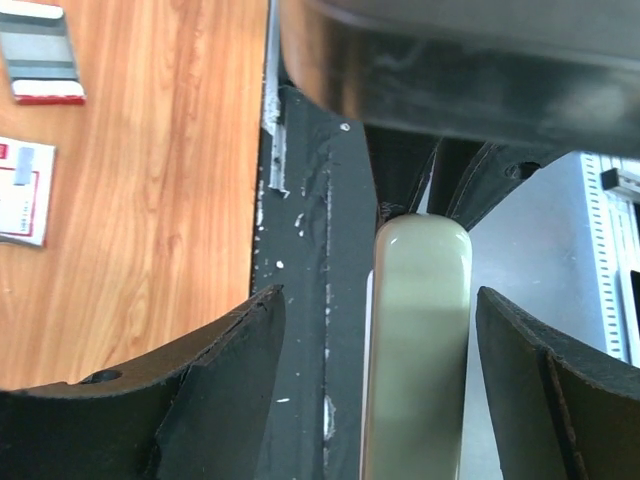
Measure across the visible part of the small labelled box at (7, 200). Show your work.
True span ≈ 6.5 cm
Edge pixels: (1, 242), (16, 140)
Apparent span = √((16 - 1)² + (242 - 140)²) = 103 px
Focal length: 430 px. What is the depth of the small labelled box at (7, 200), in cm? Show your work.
Depth = focal length · true span / apparent span = 430 · 6.5 / 103 = 27.1 cm
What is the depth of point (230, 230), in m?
0.341
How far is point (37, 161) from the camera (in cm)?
27.3
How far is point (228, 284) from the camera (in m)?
0.331
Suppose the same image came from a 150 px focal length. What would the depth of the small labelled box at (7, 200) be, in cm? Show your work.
Depth = focal length · true span / apparent span = 150 · 6.5 / 103 = 9.5 cm
